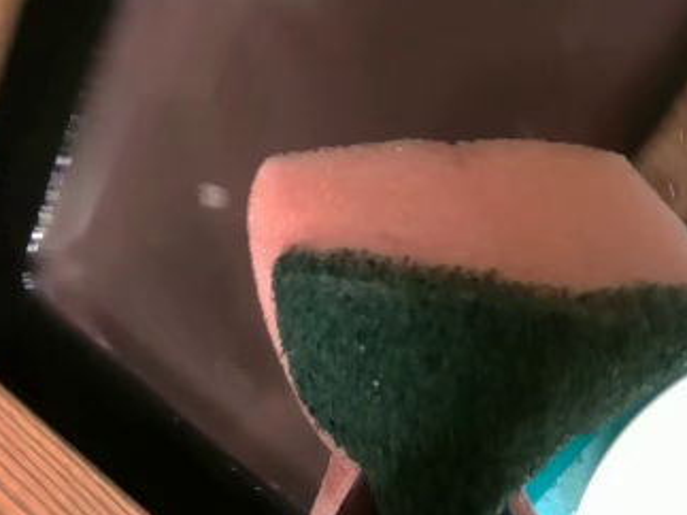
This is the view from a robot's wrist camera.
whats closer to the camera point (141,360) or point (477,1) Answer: Point (477,1)
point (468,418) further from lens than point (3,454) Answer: No
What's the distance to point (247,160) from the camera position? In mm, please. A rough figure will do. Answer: 249 mm
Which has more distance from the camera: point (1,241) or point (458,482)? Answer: Point (1,241)
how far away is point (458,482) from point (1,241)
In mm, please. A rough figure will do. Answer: 261 mm
